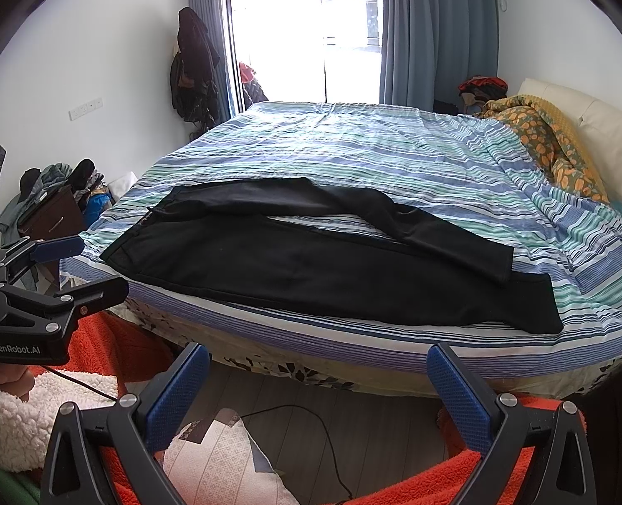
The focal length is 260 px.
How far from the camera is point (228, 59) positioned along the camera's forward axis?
2318mm

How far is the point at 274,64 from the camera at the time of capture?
2.676m

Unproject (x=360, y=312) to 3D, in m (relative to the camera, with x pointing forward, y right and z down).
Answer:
(0.354, 0.070, 0.085)

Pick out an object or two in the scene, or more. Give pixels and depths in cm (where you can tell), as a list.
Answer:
- striped bed (375,151): 88.0 cm
- cable (327,436)

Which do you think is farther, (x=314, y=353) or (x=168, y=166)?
(x=168, y=166)

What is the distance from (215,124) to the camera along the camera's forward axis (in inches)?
100.43

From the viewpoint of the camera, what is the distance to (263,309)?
0.373 m

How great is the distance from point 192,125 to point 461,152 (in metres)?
2.888

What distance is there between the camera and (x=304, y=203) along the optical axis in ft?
1.824

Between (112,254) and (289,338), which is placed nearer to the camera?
(289,338)

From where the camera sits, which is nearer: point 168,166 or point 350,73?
point 168,166

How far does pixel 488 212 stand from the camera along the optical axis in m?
0.569

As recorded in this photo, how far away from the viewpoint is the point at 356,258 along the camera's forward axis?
430mm

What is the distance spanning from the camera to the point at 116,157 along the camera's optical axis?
1695mm

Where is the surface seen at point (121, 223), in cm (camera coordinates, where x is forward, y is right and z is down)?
(59.8, -55.2, -9.6)

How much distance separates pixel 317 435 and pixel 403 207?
651 mm

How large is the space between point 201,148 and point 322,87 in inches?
93.77

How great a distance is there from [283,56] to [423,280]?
3.411 m
